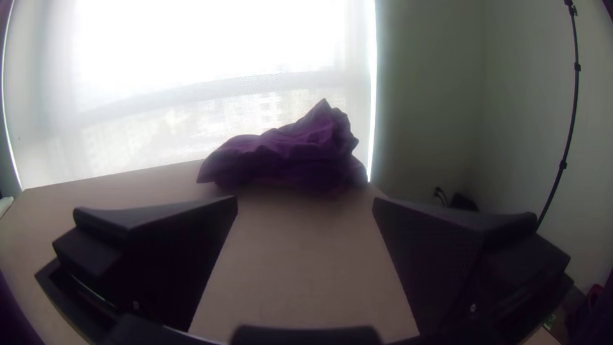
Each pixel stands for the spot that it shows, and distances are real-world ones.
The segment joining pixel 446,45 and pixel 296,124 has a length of 950 mm.
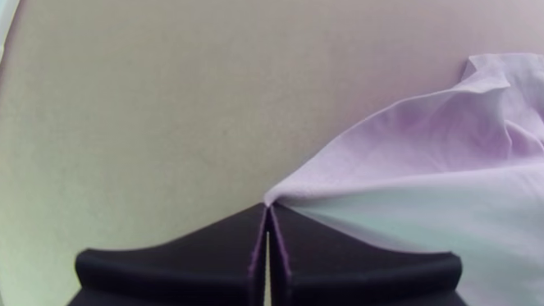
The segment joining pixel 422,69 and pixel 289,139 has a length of 108 mm.
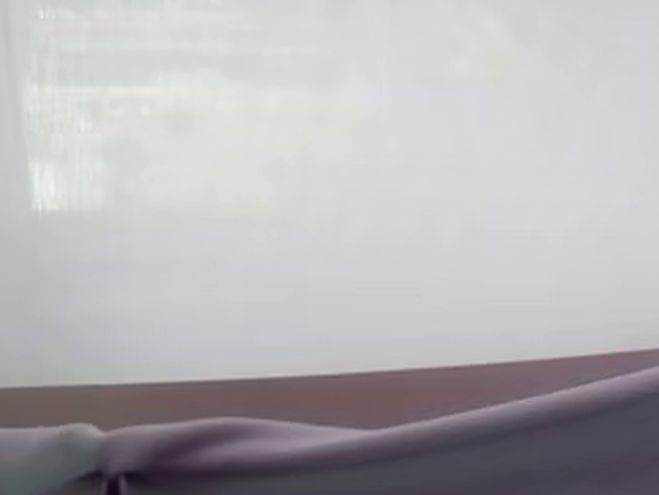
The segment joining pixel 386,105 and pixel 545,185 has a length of 170 mm.
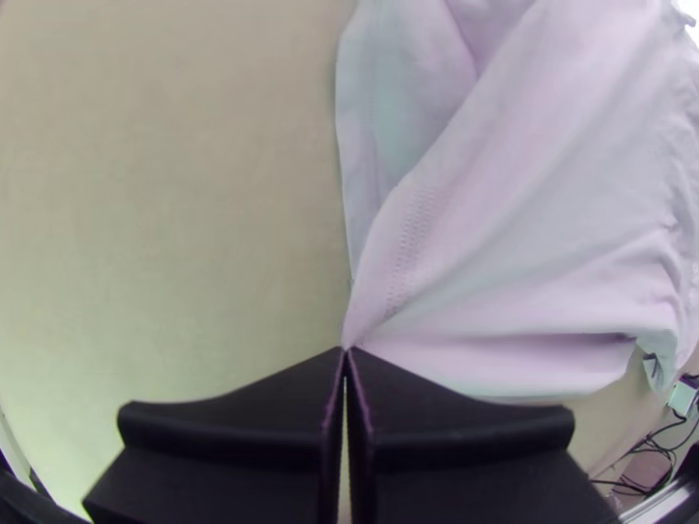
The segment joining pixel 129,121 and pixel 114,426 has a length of 178 mm.
